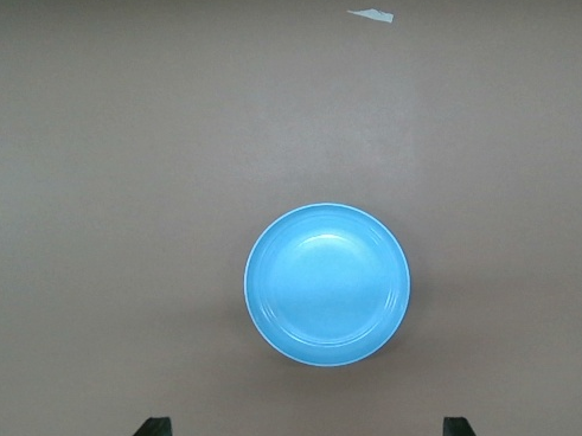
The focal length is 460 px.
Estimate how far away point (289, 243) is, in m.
0.559
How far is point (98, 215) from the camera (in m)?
0.561
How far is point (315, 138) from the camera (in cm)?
55.4
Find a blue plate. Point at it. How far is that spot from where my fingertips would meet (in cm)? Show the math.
Where the fingertips would meet: pixel (309, 427), depth ≈ 16.4 cm
Blue plate: pixel (328, 286), depth ≈ 56.6 cm
Ahead = object depth − fingertip depth = 56.6 − 16.4 = 40.2 cm
Right of the fingertips ≈ -0.1 cm
Down from the fingertips ≈ -2.3 cm
Distance = √(ahead² + right² + down²) = √(40.2² + (-0.1)² + (-2.3)²) = 40.3 cm
